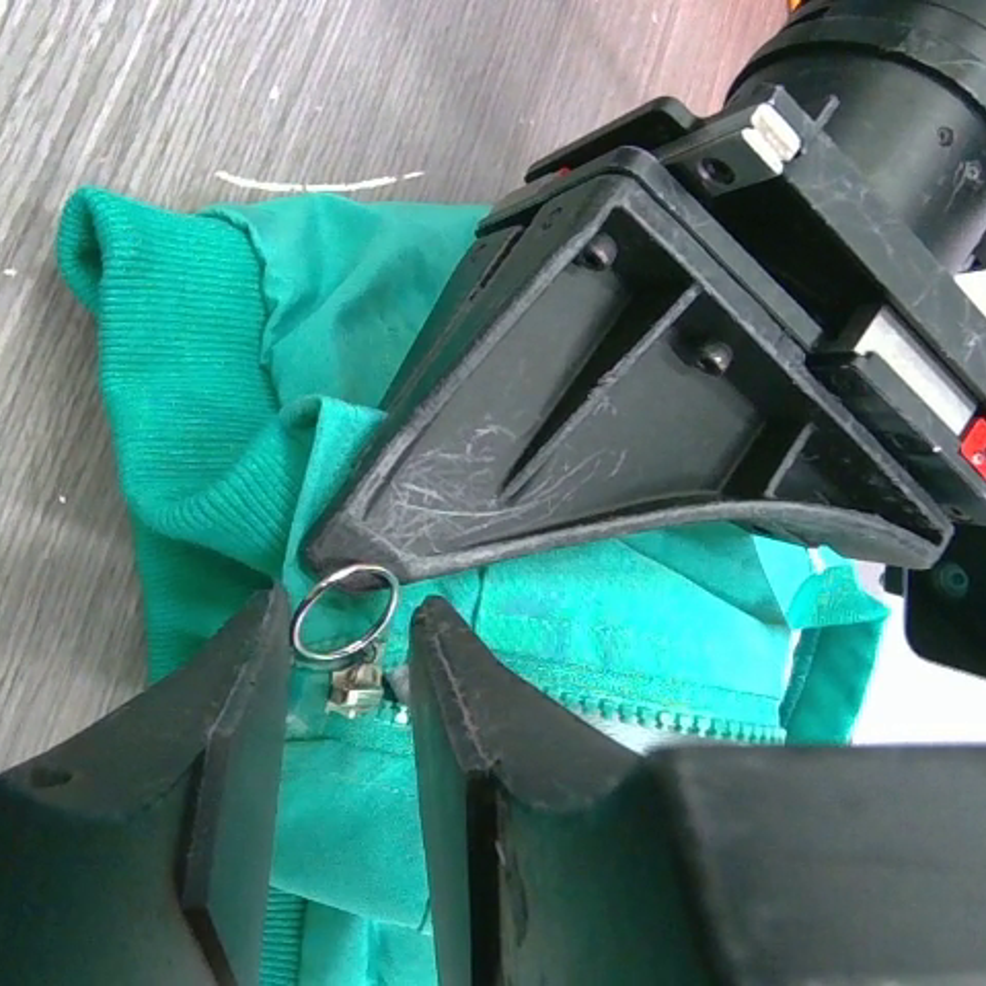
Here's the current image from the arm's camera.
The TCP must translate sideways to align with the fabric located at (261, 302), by 1.9 centimeters to the left.
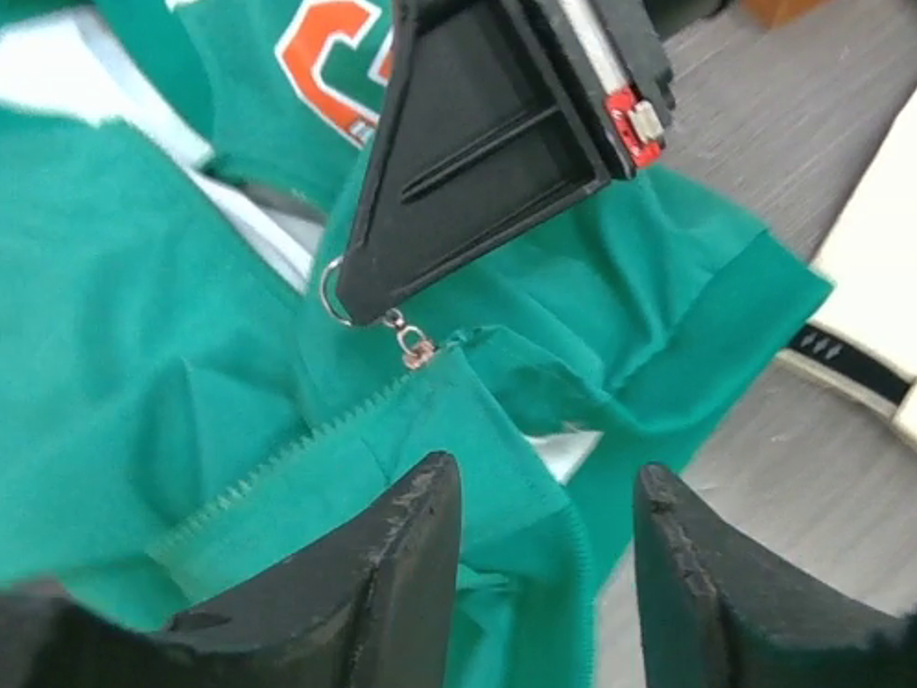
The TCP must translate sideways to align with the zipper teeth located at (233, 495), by 9.3 centimeters to the left.
